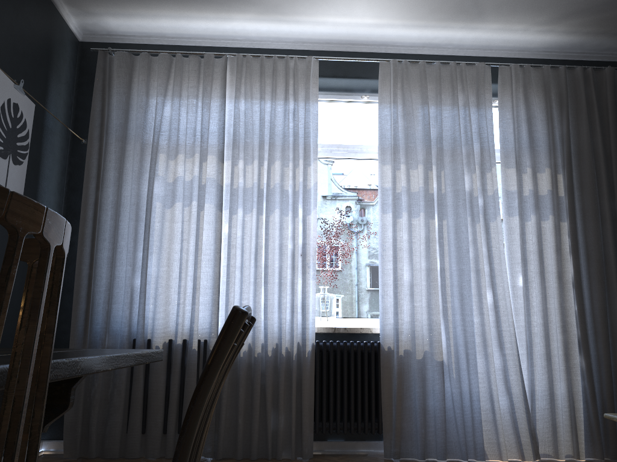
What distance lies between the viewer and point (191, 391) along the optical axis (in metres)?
3.41

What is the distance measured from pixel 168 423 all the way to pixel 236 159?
5.88 ft

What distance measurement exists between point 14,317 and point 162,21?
2.26 meters

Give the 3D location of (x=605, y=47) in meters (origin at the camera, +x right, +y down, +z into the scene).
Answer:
(2.29, -1.49, 4.13)

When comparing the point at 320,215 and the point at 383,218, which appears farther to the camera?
the point at 320,215

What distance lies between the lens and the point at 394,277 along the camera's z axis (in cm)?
360

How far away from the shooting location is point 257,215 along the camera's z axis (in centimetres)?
364

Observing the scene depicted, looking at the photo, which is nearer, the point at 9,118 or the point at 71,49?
the point at 9,118

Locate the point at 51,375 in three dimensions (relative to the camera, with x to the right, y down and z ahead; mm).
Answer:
(-356, 188, 740)

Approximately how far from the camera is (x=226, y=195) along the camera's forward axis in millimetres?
3683

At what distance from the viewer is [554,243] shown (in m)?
3.76

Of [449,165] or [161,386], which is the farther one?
[449,165]

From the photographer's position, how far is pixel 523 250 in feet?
12.1

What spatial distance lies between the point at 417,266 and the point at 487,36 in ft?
6.05

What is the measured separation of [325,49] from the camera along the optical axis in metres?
4.11

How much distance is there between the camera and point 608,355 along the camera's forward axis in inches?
141

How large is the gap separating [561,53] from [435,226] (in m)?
1.83

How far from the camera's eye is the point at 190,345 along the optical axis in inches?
137

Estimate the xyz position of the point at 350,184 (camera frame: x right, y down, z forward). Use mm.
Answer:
(330, -425, 4156)

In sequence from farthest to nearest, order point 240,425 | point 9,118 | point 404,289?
point 404,289 → point 240,425 → point 9,118

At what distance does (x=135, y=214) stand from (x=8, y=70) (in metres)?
1.12

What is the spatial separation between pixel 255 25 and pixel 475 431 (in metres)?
3.18

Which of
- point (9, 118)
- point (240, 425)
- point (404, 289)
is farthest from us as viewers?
point (404, 289)
